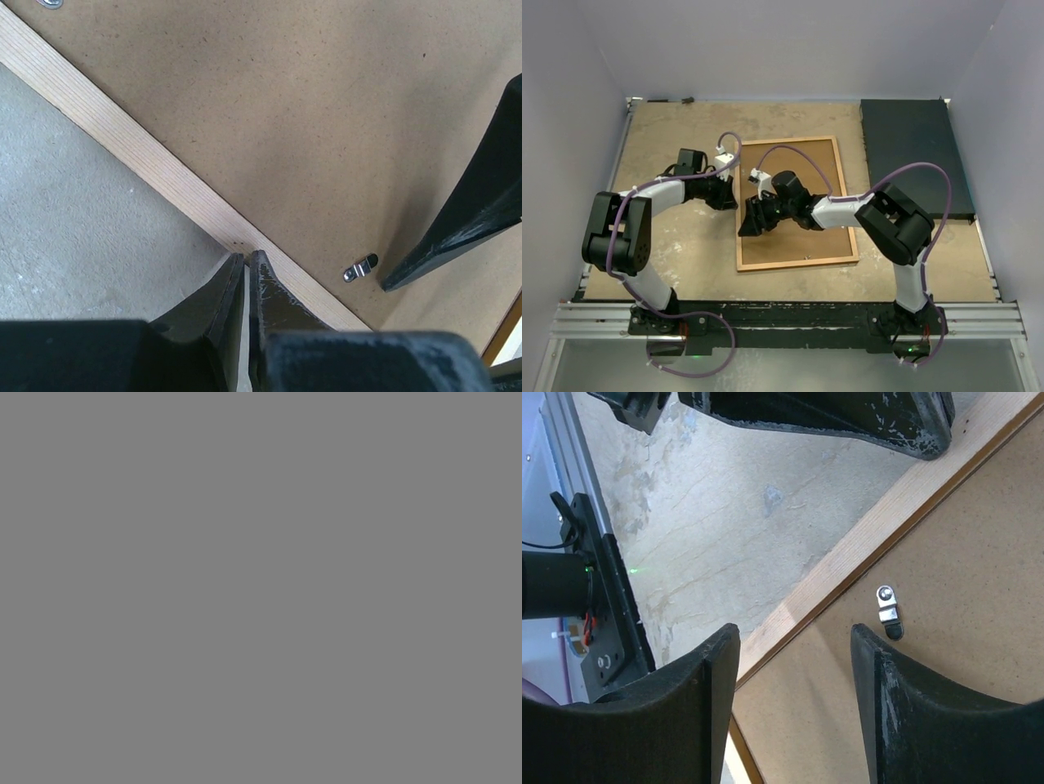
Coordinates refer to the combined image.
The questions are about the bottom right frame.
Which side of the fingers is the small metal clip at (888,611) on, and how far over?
right: 39 mm

